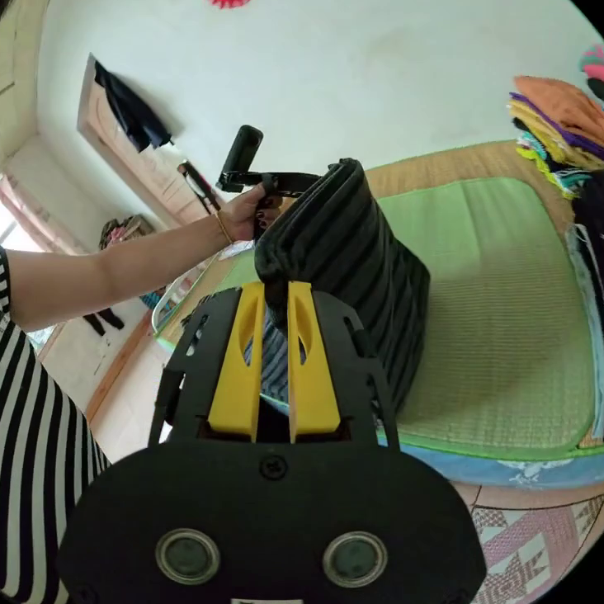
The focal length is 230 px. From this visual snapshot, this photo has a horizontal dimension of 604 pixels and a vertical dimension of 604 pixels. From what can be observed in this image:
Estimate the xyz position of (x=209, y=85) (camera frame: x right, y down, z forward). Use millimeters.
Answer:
(-487, -1225, 896)

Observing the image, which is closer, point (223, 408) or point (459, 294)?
point (223, 408)

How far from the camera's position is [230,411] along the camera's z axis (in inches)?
2.48

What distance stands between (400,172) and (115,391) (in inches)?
150.18

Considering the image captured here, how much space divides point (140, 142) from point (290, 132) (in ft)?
3.87

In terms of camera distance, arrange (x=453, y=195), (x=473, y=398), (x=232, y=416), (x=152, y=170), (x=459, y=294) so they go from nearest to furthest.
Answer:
(x=232, y=416) → (x=473, y=398) → (x=459, y=294) → (x=453, y=195) → (x=152, y=170)

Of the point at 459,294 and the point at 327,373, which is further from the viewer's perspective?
the point at 459,294

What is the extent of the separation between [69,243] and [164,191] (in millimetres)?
1902

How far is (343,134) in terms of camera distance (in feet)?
3.25

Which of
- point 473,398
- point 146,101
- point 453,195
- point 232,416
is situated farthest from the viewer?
point 146,101

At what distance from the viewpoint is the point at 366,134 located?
956 mm

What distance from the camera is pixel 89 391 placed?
2399 mm

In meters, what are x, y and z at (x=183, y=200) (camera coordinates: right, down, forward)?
(-1.169, -1.016, 1.997)

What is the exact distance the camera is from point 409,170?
910 millimetres

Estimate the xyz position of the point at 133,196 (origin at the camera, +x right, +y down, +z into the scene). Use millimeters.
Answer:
(-1933, -1213, 2077)

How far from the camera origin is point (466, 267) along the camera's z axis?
0.50 meters

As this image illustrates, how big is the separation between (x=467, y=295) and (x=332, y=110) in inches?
40.92

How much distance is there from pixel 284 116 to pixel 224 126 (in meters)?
0.42

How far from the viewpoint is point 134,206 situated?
225.0cm

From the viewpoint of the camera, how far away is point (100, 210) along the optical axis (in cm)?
248.8

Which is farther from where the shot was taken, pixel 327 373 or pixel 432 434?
pixel 432 434

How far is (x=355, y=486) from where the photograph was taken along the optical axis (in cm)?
4.5

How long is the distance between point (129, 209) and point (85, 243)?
0.95 m
